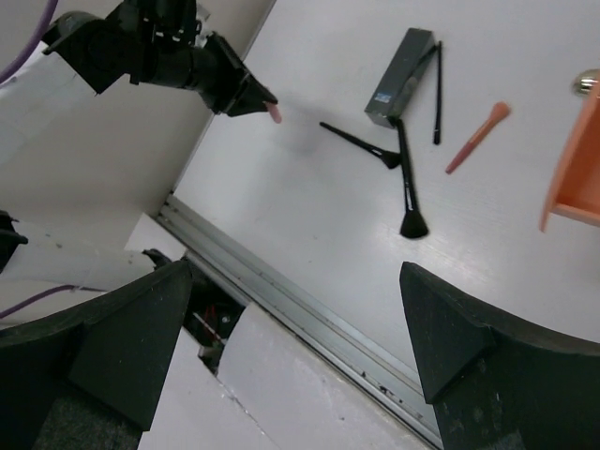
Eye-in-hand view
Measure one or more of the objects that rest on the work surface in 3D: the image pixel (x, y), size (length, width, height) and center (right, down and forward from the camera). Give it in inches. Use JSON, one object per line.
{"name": "black rectangular box", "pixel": [416, 50], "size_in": [6.0, 1.7, 1.7], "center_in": [6.3, -8.7, 22.1]}

